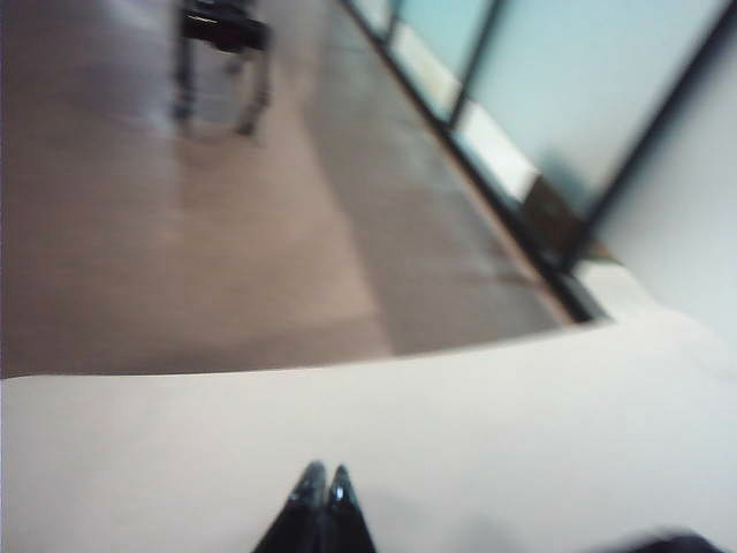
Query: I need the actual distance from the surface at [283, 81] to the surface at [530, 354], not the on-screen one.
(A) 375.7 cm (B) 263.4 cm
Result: (B) 263.4 cm
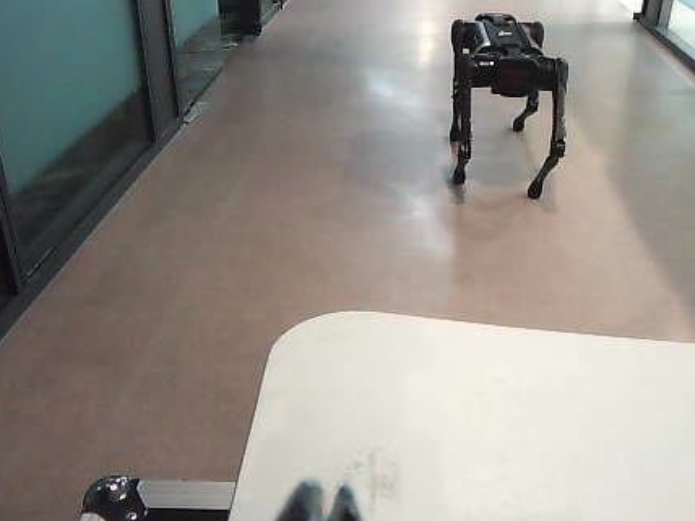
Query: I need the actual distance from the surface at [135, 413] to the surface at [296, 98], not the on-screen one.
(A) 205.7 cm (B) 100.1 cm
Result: (A) 205.7 cm
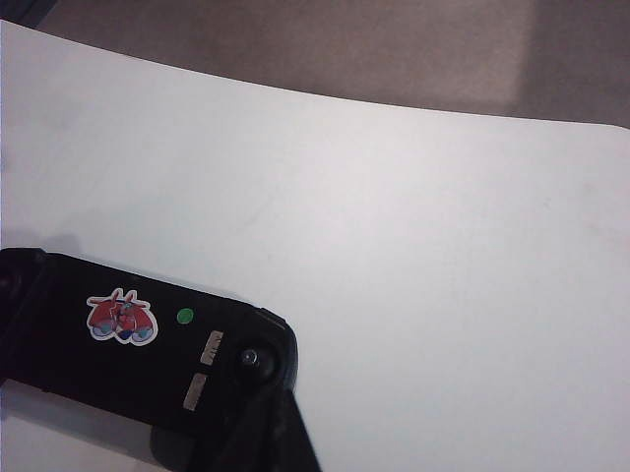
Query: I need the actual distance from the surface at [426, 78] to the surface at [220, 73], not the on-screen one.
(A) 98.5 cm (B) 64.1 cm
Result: (B) 64.1 cm
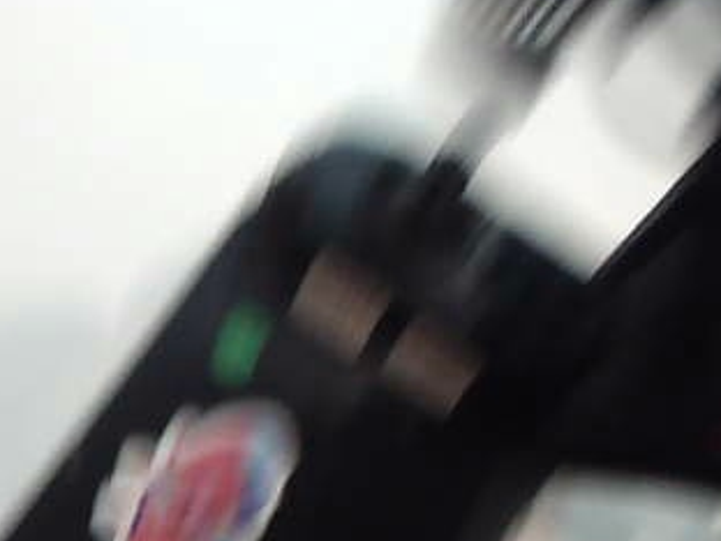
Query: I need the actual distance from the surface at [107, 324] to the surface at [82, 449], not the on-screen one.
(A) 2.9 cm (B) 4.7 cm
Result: (B) 4.7 cm
